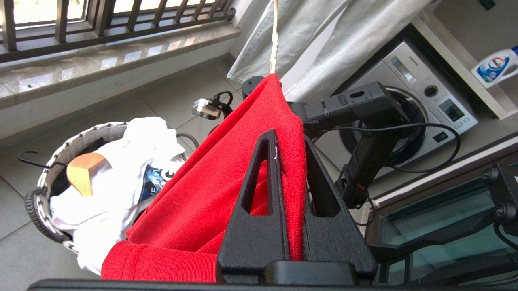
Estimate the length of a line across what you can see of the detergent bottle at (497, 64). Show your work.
Real size ≈ 14.5 cm
Edges: (492, 54), (504, 79)
Size in pixels = √((504 - 492)² + (79 - 54)²) = 28 px
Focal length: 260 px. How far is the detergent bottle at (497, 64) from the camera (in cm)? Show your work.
Depth = focal length × real size / size in pixels = 260 × 14.5 / 28 = 134.6 cm
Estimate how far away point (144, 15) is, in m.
1.056
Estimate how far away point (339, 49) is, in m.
0.878
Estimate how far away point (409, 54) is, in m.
1.312
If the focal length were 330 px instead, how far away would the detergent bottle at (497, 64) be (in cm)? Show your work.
Depth = focal length × real size / size in pixels = 330 × 14.5 / 28 = 170.9 cm
